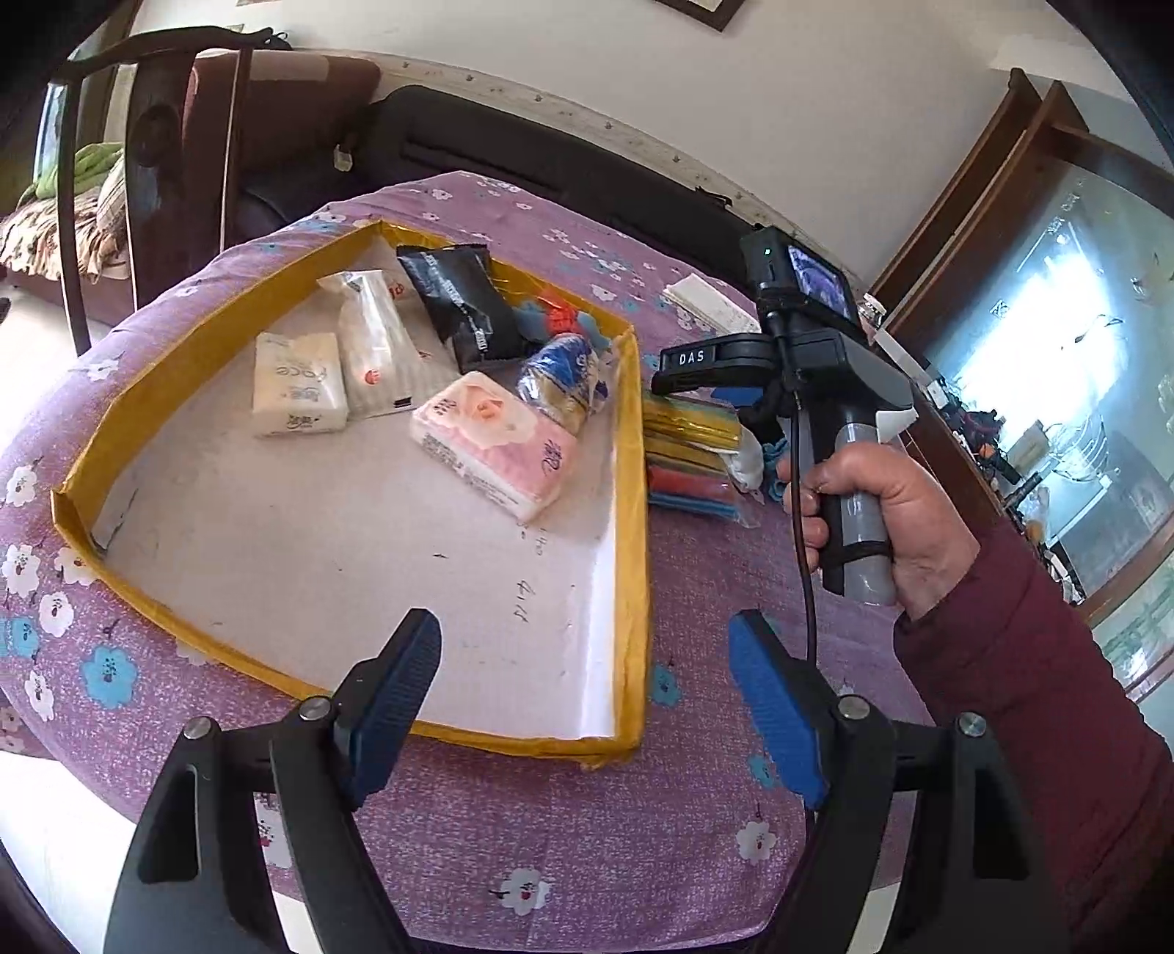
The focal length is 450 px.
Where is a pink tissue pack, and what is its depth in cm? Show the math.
Location: (478, 428)
Endpoints: (436, 395), (560, 489)
Apparent size = sqrt((560 - 436)^2 + (489 - 395)^2) = 156 px
Real size: about 7.7 cm
Depth = focal length * real size / apparent size = 450 * 7.7 / 156 = 22.2 cm
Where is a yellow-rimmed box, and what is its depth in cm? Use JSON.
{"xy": [221, 336], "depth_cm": 16.2}
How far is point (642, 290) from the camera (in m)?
0.553
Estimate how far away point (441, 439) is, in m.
0.204
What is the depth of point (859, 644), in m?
0.289
